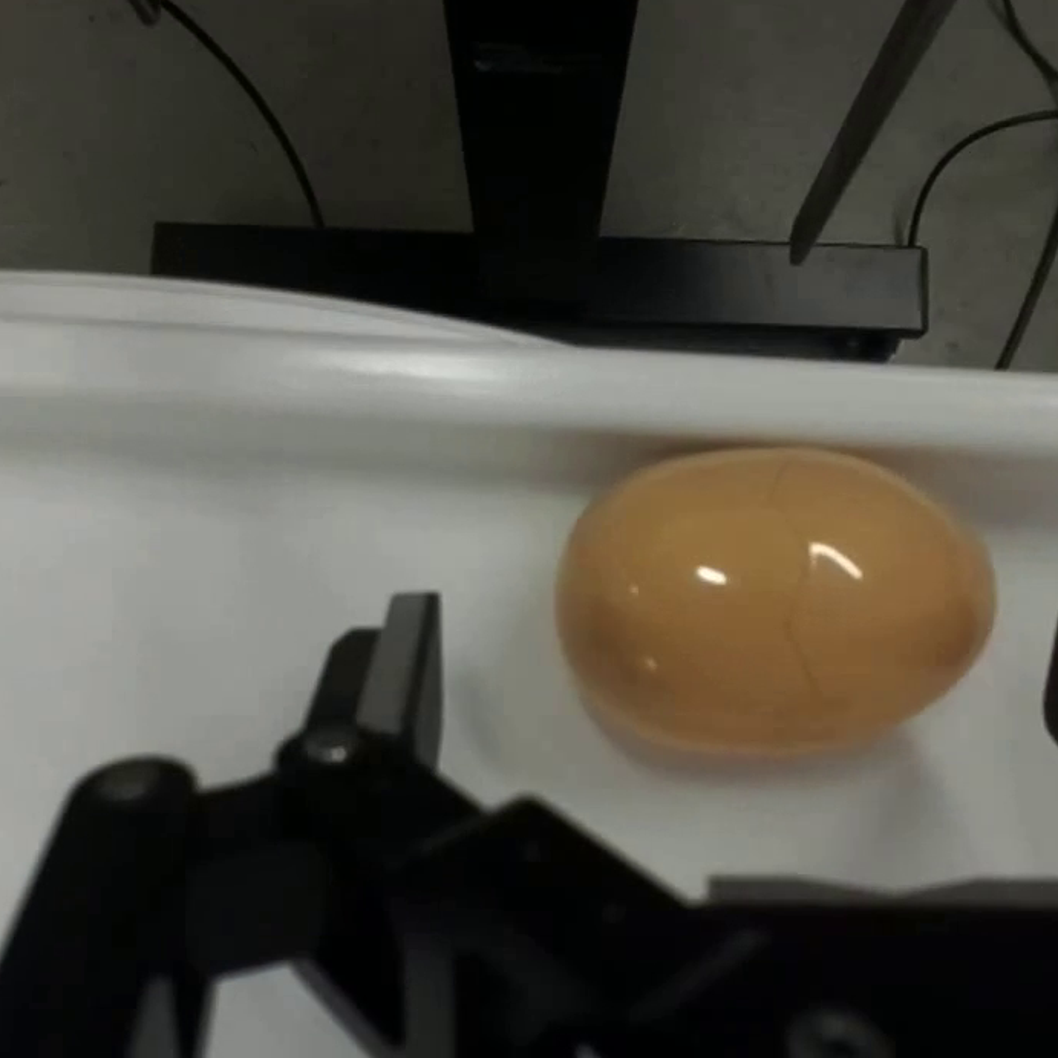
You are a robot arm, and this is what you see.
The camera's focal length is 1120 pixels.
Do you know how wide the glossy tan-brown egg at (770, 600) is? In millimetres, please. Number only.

68

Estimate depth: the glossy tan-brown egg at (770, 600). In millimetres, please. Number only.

168

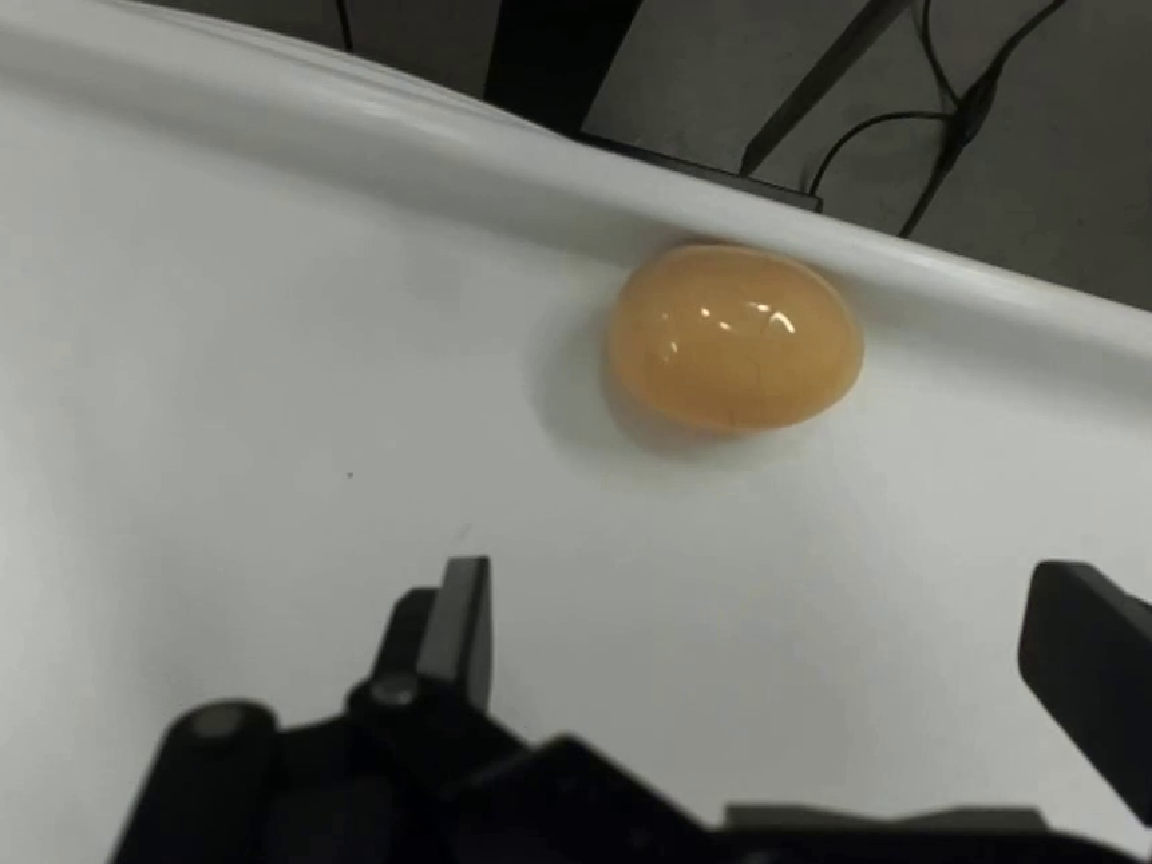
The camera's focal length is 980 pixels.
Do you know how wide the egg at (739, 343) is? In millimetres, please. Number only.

66

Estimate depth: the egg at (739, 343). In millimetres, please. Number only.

243

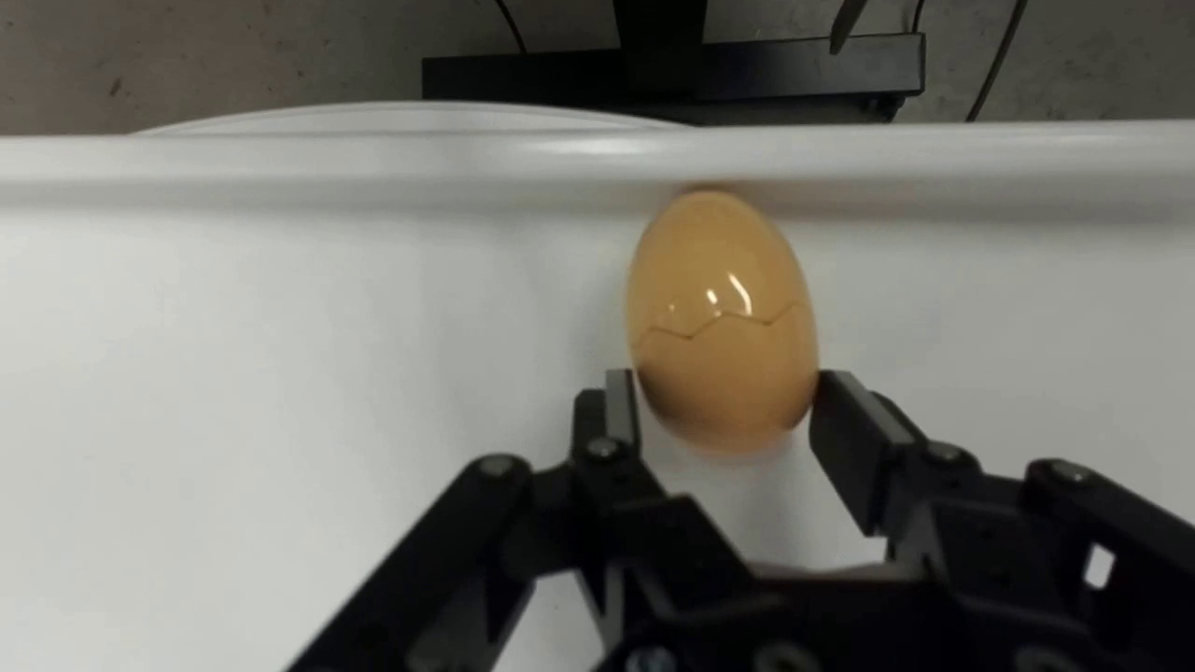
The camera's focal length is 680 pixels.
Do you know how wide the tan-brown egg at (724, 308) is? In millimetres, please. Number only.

45

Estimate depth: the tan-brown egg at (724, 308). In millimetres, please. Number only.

156

